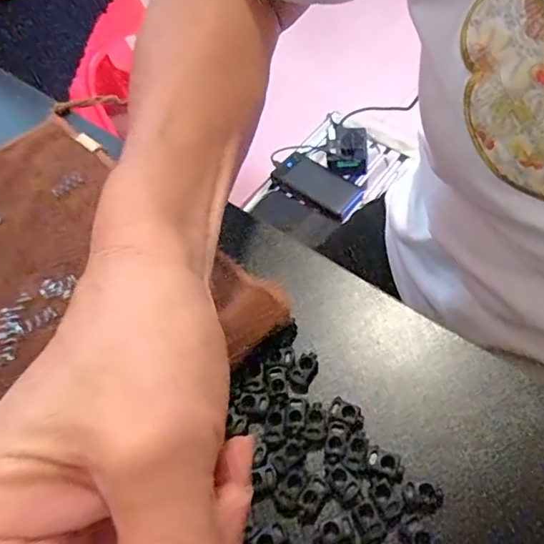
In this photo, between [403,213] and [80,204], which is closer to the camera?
[80,204]

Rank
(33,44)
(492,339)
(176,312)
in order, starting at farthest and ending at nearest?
(33,44), (492,339), (176,312)

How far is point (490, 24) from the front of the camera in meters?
0.176

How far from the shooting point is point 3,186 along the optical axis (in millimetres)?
327

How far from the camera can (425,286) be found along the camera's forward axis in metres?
0.364

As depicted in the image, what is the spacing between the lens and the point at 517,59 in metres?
0.172

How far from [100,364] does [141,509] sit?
35 millimetres

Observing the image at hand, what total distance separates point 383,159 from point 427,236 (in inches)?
21.56

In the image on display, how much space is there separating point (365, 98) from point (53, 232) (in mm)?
816

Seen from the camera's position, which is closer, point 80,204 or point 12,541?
point 12,541

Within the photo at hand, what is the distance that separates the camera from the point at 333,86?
0.944 metres

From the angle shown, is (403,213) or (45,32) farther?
(45,32)

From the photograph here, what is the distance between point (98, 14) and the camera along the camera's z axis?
94.2 centimetres

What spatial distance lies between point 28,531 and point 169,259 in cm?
7.6

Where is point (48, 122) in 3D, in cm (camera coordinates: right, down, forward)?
(-15.1, -10.6, 35.1)

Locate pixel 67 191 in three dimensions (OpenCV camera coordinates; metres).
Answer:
(-0.122, -0.052, 0.315)

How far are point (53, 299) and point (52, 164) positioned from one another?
0.338 ft

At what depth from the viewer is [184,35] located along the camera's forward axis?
238 millimetres

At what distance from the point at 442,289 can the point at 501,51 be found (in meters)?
0.201

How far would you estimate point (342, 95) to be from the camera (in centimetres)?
96.1

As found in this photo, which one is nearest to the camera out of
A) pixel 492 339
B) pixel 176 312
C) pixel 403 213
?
pixel 176 312

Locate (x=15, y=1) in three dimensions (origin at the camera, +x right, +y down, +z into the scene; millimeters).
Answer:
(-423, -458, 835)

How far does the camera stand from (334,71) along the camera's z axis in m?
0.922
